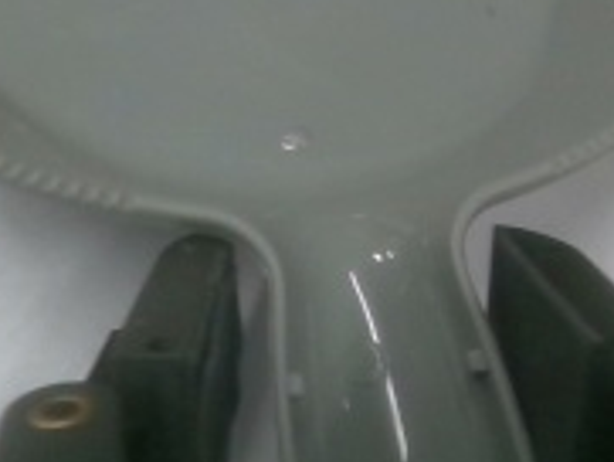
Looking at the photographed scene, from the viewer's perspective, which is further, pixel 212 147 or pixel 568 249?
pixel 212 147

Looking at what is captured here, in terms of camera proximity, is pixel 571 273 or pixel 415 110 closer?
pixel 571 273

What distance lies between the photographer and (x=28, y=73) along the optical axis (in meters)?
0.136

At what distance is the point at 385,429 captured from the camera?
0.082 meters

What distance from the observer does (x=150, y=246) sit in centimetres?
11.9

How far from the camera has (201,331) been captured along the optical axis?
3.02 inches

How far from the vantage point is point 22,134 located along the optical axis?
120 millimetres

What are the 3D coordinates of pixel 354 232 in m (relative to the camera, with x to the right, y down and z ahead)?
(0.006, 0.000, 0.098)

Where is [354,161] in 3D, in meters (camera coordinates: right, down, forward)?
(0.008, -0.012, 0.132)

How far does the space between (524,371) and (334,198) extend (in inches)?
1.56

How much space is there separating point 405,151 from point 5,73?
0.075 meters

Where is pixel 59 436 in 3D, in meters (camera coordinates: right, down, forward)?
(-0.021, 0.018, 0.063)

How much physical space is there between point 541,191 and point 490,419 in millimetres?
68

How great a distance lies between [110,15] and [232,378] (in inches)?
3.58

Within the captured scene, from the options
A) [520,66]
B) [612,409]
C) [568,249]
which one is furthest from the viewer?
[520,66]

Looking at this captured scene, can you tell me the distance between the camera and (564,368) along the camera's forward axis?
0.253ft

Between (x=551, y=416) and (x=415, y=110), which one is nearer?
(x=551, y=416)

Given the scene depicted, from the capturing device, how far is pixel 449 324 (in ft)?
0.288

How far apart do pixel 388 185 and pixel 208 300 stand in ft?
0.150

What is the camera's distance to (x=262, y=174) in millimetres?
127

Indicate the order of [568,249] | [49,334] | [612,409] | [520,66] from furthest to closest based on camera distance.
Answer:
[520,66], [49,334], [568,249], [612,409]

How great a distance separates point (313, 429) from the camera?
8.4 cm

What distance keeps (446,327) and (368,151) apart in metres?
0.053
